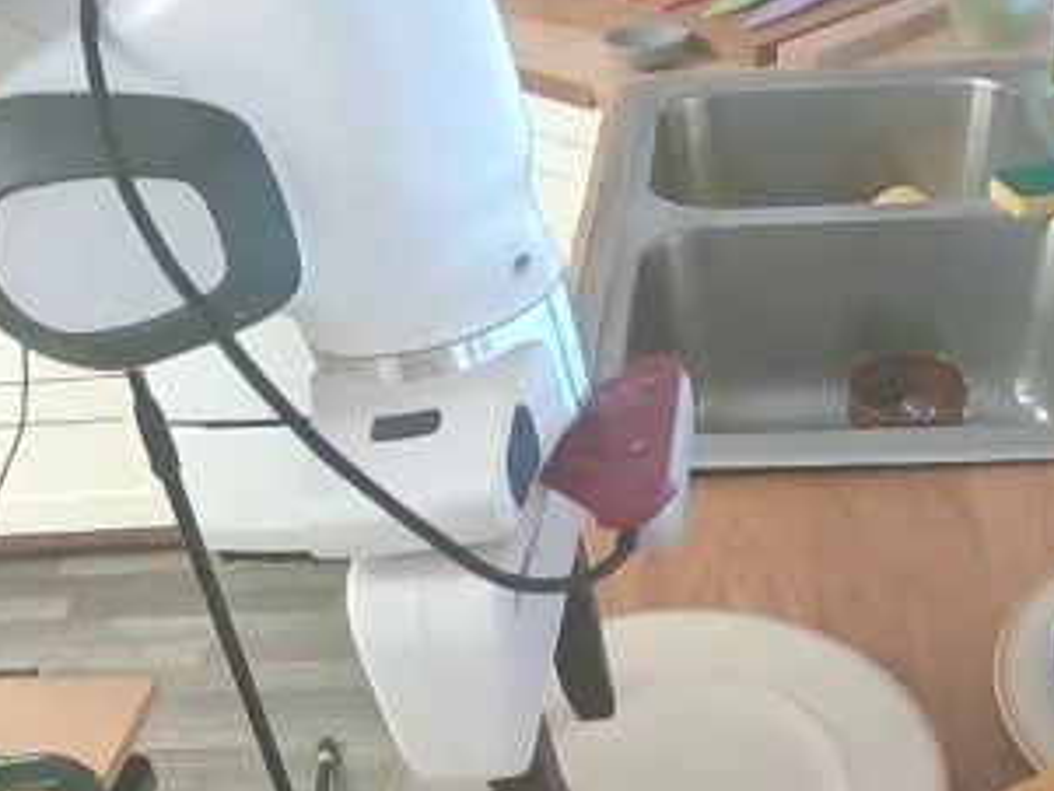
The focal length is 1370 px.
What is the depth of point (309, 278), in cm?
40.0
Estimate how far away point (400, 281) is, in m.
0.401
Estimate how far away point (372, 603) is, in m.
0.399
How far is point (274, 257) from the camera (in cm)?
38.8
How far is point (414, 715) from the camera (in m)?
0.408
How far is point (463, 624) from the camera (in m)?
0.394
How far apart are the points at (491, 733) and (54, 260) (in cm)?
18.4
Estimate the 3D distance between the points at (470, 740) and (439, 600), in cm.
4.6
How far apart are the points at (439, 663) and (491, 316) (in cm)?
10.4
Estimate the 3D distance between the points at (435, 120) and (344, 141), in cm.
2.6
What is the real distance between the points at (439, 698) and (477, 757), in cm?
2.4
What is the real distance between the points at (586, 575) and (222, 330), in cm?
20.6
